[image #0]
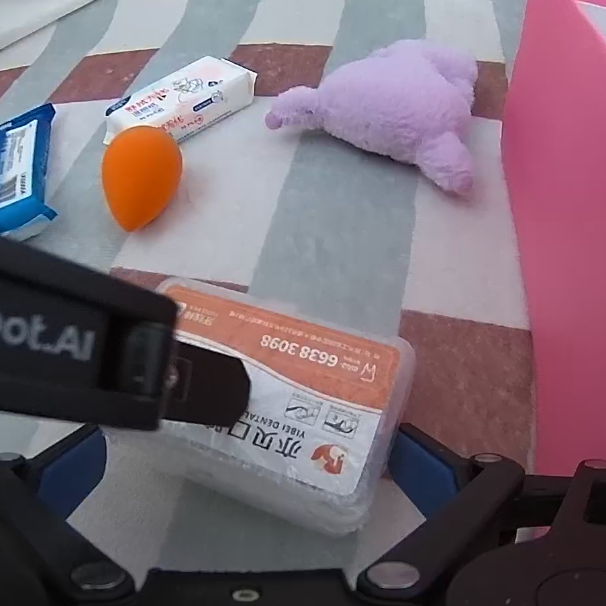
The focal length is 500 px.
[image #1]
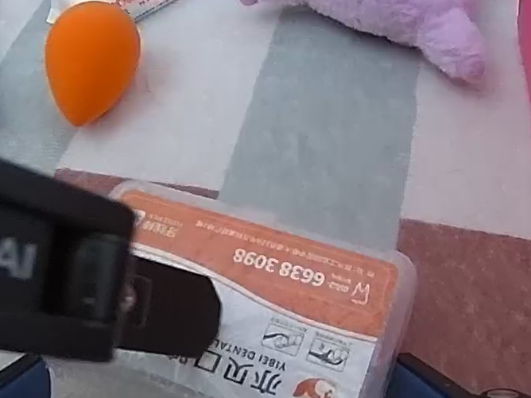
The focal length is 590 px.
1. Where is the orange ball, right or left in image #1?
Left.
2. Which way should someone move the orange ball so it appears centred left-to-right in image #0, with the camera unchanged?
Right.
